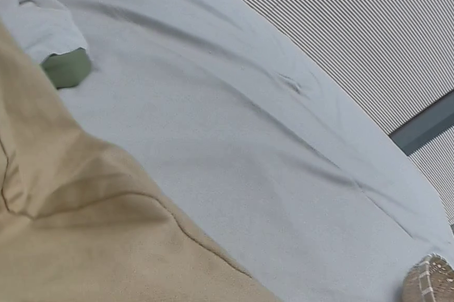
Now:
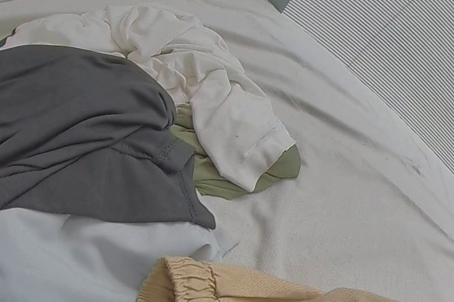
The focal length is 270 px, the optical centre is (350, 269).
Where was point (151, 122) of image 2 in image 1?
out of view
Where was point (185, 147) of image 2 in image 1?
out of view
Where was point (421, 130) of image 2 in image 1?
[323, 58]
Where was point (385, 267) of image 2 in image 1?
[188, 179]
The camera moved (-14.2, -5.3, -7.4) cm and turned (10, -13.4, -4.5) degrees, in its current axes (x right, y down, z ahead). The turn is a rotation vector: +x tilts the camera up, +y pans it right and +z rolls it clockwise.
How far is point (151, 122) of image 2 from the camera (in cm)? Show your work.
Match in image 1: out of view, so can't triangulate
Depth by eye ≈ 15.9 cm
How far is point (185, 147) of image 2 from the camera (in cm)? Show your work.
Match in image 1: out of view, so can't triangulate
Depth by eye ≈ 18.9 cm
